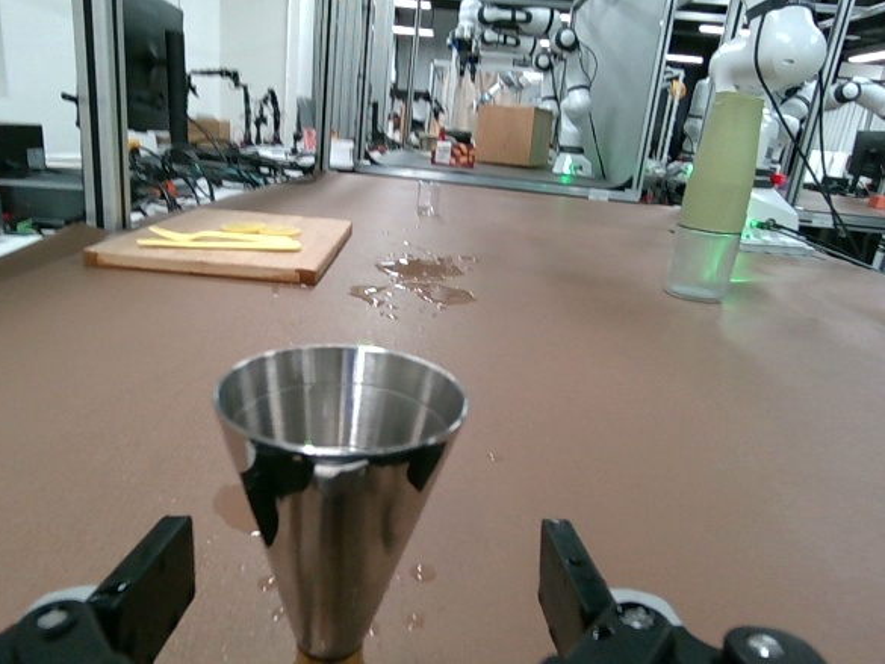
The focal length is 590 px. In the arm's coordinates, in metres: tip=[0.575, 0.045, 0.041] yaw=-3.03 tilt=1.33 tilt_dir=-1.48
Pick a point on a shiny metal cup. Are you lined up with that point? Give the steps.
Shiny metal cup: pixel (338, 433)
Where the gripper would land if lowered straight down: (364, 605)
Offset right in the picture ≈ -0.012 m
Offset up in the picture ≈ 0.013 m
Picture right, in the arm's axes = (cos(yaw), sin(yaw)) = (cos(-3.03), sin(-3.03)) = (-0.994, -0.111)
Picture up, in the arm's axes = (-sin(yaw), cos(yaw)) = (0.111, -0.994)
Move = offset right * picture right + offset up * picture up = -0.012 * (-0.994, -0.111) + 0.013 * (0.111, -0.994) = (0.013, -0.012) m
New position = tip + move = (0.575, 0.045) + (0.013, -0.012) = (0.588, 0.033) m
Length of the move = sqrt(0.013^2 + (-0.012)^2) = 0.018 m
Lined up (within 0.02 m)? 0.018 < 0.02, so yes
